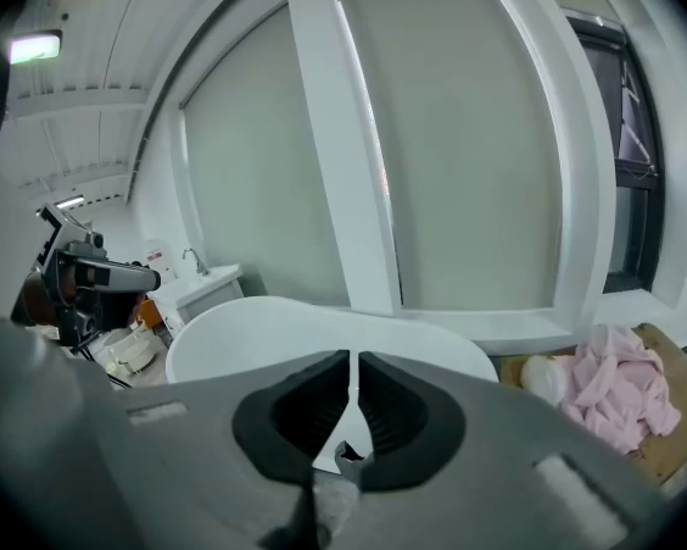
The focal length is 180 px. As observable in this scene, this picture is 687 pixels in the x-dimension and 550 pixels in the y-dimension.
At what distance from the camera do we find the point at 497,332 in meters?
0.689

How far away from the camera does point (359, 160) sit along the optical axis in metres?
0.637

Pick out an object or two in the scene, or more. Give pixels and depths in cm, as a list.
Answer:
- white bathtub [272,326]: 107.5 cm

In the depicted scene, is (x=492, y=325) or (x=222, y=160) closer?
(x=492, y=325)

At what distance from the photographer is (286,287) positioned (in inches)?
52.47

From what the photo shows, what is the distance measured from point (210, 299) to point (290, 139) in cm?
112.2

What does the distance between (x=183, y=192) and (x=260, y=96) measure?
49.35 inches

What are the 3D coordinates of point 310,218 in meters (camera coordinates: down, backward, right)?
(-0.322, -1.021, -0.195)

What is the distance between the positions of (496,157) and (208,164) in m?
2.004

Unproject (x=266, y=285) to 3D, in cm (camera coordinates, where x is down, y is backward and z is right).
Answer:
(9.5, -143.7, -62.7)

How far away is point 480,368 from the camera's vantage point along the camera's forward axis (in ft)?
1.645

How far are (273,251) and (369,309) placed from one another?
2.591 ft

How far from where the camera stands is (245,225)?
1.278 m

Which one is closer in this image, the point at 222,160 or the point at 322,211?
the point at 322,211

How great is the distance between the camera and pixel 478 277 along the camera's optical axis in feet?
2.555

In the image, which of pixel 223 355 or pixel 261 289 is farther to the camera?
pixel 261 289

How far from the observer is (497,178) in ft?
1.883

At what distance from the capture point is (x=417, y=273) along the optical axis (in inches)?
35.44
